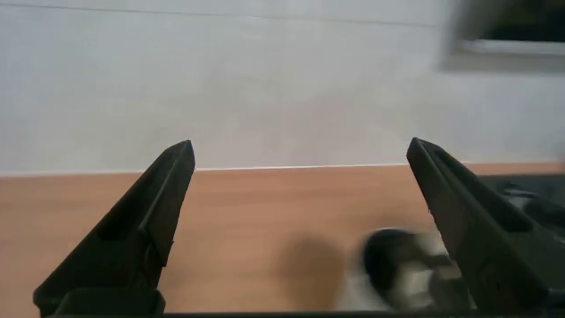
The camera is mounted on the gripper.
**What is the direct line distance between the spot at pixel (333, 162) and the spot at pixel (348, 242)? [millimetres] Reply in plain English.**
That's roughly 314 millimeters.

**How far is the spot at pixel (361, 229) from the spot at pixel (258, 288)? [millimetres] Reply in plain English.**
Looks like 288 millimeters.

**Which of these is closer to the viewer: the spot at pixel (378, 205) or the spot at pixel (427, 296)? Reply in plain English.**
The spot at pixel (427, 296), I think.

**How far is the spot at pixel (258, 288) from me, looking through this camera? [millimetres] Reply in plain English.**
I'd say 529 millimeters.

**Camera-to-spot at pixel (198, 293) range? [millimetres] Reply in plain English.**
Its depth is about 507 millimeters.

